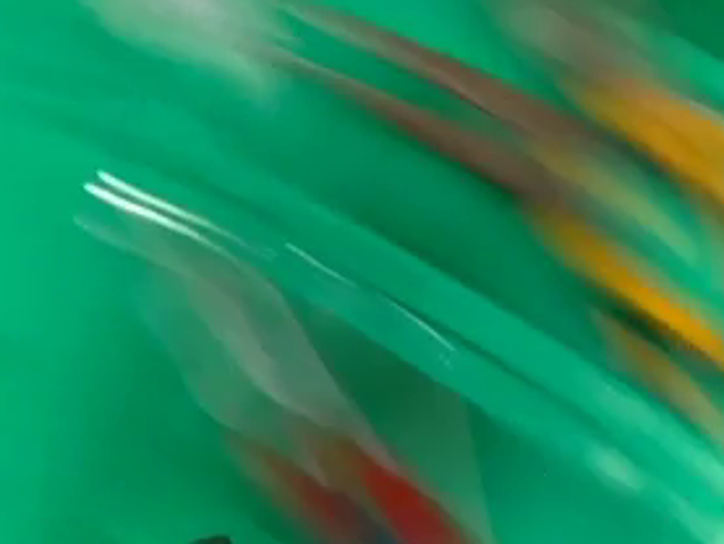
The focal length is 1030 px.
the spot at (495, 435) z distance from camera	0.256 metres
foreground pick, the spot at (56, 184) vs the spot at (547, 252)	The spot at (547, 252)
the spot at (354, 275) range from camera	0.237 metres
